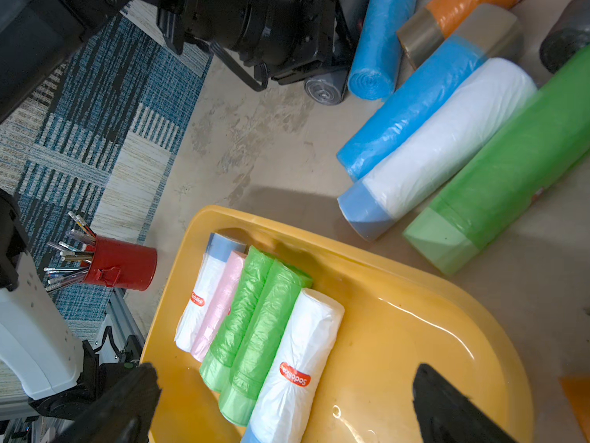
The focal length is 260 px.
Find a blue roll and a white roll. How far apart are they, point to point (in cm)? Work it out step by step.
Blue roll: at (425, 91), depth ≈ 21.3 cm
White roll: at (279, 415), depth ≈ 21.7 cm
Difference across the image ≈ 27.5 cm
Depth difference = 21.7 - 21.3 = 0.4 cm
Total distance = sqrt(difference across the image^2 + depth difference^2) = sqrt(27.5^2 + 0.4^2) = 27.5 cm
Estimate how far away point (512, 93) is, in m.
0.173
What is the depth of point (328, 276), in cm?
27.1
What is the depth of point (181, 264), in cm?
34.4
